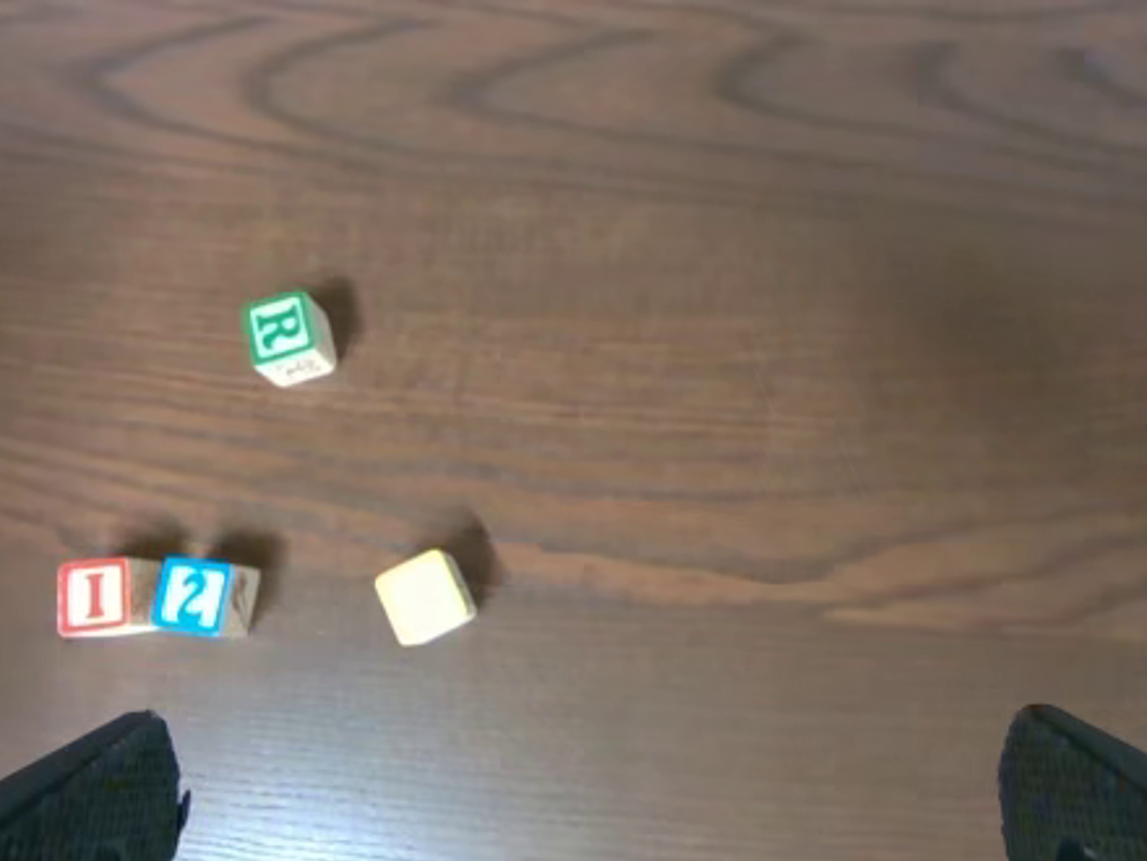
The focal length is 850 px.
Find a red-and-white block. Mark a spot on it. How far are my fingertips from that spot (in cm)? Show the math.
Where the fingertips would meet: at (574, 777), depth ≈ 9.5 cm
Red-and-white block: at (105, 585), depth ≈ 35.2 cm
Forward = object depth - fingertip depth = 35.2 - 9.5 = 25.7 cm
Right of the fingertips ≈ -19.7 cm
Down from the fingertips ≈ 1.5 cm
Straight-line distance = √(forward² + right² + down²) = √(25.7² + (-19.7)² + 1.5²) = 32.4 cm
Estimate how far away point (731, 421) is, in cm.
38.5
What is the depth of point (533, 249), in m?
0.408
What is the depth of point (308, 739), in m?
0.366
